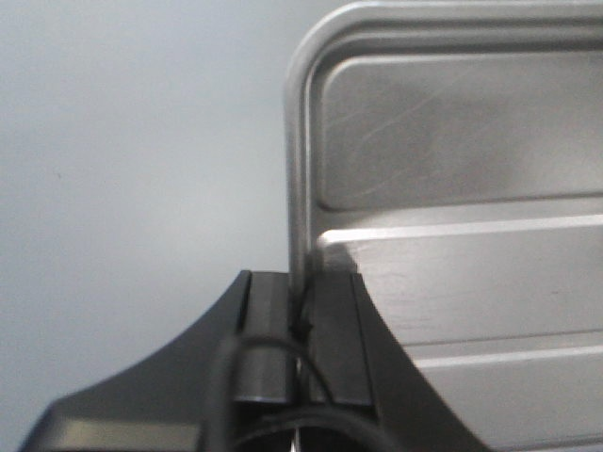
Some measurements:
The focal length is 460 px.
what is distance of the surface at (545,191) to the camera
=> 5.5 in.
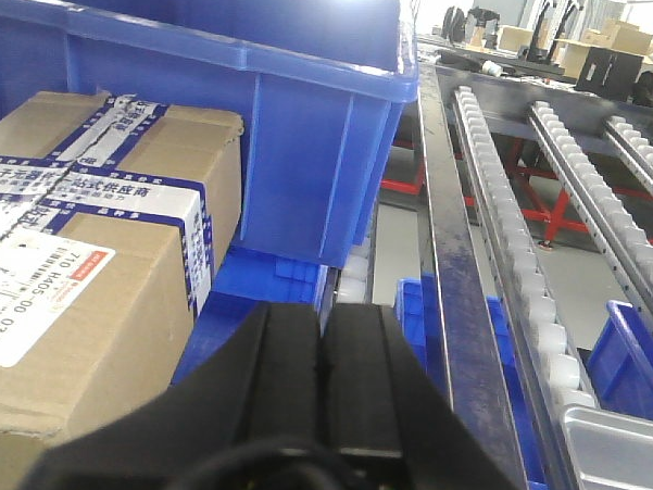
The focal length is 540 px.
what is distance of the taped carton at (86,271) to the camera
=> 9.2 in.
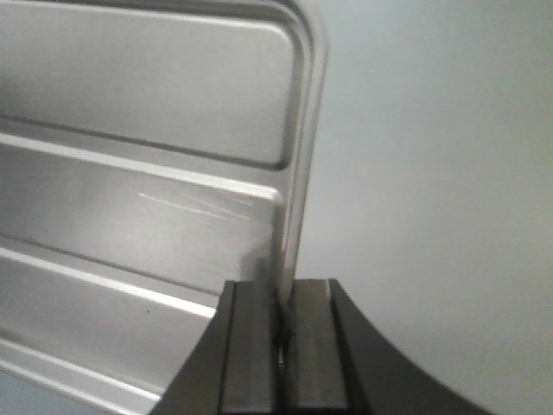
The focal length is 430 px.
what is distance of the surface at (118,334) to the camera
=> 6.3 in.
